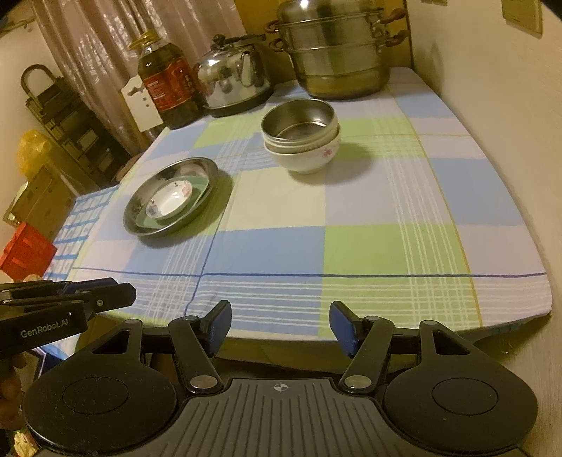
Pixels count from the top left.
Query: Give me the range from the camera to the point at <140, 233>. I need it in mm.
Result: The distance from the camera to the point at <140, 233> comes out to 412 mm.
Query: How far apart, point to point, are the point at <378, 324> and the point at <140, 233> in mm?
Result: In the real scene, the point at <378, 324> and the point at <140, 233> are separated by 430 mm, point to point.
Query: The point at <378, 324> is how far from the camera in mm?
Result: In camera coordinates, the point at <378, 324> has a depth of 89 mm.
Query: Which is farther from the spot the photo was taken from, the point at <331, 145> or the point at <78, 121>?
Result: Between the point at <331, 145> and the point at <78, 121>, the greater distance from the camera belongs to the point at <78, 121>.
